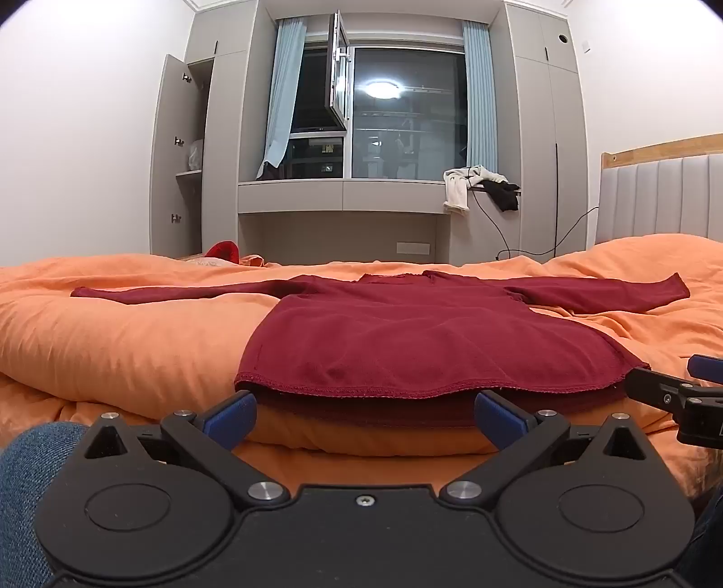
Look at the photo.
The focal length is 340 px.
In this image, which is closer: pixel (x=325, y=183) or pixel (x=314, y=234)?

Pixel (x=325, y=183) sits closer.

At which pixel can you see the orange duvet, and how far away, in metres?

(x=113, y=344), 0.3 m

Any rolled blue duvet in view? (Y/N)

N

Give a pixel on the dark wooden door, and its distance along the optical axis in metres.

This image doesn't seem to have a dark wooden door in it.

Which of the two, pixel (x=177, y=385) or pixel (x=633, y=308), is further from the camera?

Pixel (x=633, y=308), it's more distant.

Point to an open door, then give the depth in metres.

(x=174, y=154), 2.0 m

